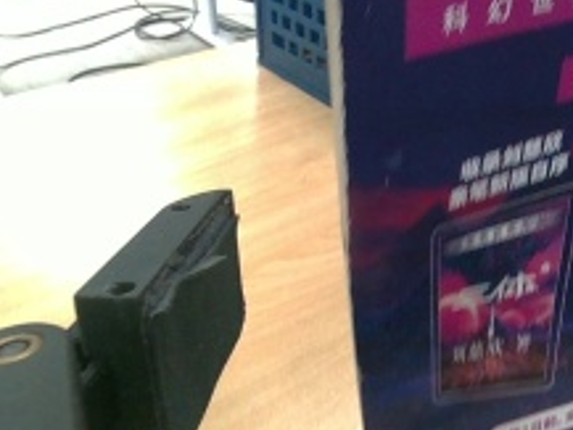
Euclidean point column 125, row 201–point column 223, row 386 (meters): 0.148
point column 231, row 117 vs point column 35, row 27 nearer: point column 231, row 117
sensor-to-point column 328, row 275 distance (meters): 0.298
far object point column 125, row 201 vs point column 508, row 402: point column 125, row 201
